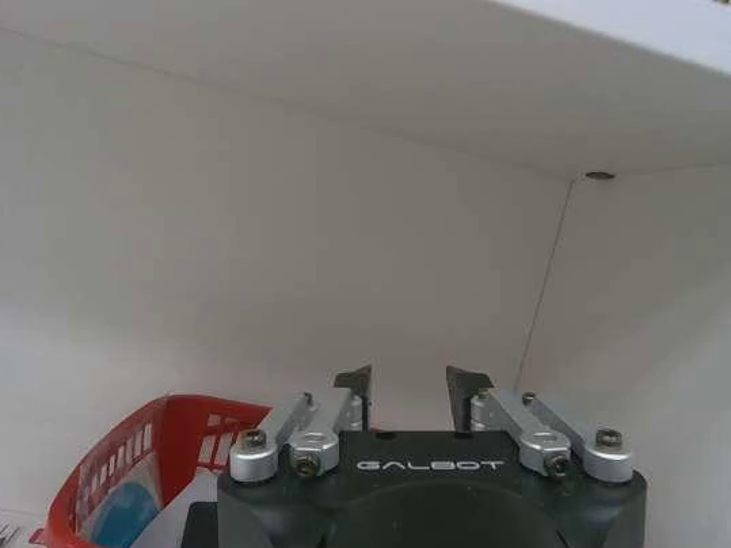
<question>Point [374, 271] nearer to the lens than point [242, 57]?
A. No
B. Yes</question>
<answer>A.</answer>
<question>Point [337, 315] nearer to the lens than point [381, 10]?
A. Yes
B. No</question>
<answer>B.</answer>
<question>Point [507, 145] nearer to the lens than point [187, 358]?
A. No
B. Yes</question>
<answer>B.</answer>
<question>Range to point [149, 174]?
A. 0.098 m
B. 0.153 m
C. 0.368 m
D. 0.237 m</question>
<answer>C.</answer>
